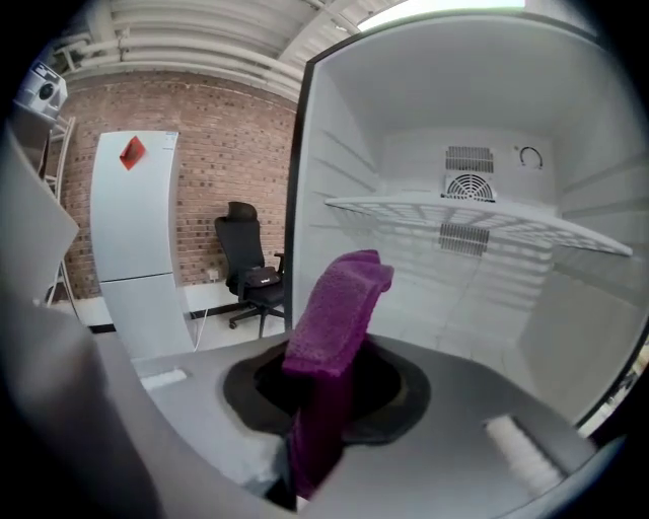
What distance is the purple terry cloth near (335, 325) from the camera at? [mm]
80 mm or so.
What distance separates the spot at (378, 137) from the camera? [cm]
Looks like 24.8 cm.
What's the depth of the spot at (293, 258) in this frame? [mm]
Roughly 167 mm from the viewpoint.
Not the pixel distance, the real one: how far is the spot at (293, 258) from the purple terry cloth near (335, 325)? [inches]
Roughly 4.1 in in a straight line.
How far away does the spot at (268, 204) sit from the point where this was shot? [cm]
149.8 cm, roughly.
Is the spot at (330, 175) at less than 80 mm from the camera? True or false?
False
